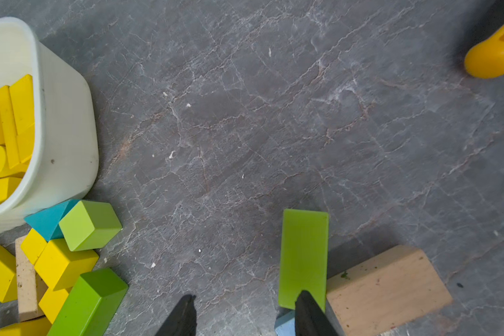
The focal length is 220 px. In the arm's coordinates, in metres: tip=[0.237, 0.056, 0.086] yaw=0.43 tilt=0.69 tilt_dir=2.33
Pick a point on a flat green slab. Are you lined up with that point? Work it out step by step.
Flat green slab: at (304, 256)
Where the gripper would land if lowered vertically: (269, 276)
Gap right in the picture ≈ 0.027 m
Gap up in the picture ≈ 0.017 m
Picture right, in the arm's axes = (cos(yaw), sin(yaw)) = (cos(0.43), sin(0.43)) = (0.909, 0.417)
Picture up, in the arm's axes = (-sin(yaw), cos(yaw)) = (-0.417, 0.909)
Move = gap right · picture right + gap up · picture up = 0.027 · (0.909, 0.417) + 0.017 · (-0.417, 0.909) = (0.017, 0.027) m
New position = tip + move = (0.237, 0.056) + (0.017, 0.027) = (0.254, 0.083) m
Length of the move = √(0.017² + 0.027²) = 0.032 m
Lined up (within 0.02 m)? 0.032 ≥ 0.02, so no
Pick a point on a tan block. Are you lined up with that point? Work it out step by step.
Tan block: at (384, 292)
Where the gripper would land if lowered vertically: (269, 276)
Gap right in the picture ≈ 0.071 m
Gap up in the picture ≈ 0.001 m
Picture right, in the arm's axes = (cos(yaw), sin(yaw)) = (cos(0.43), sin(0.43)) = (0.909, 0.417)
Picture up, in the arm's axes = (-sin(yaw), cos(yaw)) = (-0.417, 0.909)
Move = gap right · picture right + gap up · picture up = 0.071 · (0.909, 0.417) + 0.001 · (-0.417, 0.909) = (0.064, 0.031) m
New position = tip + move = (0.237, 0.056) + (0.064, 0.031) = (0.301, 0.087) m
Length of the move = √(0.064² + 0.031²) = 0.071 m
Lined up (within 0.02 m)? 0.071 ≥ 0.02, so no
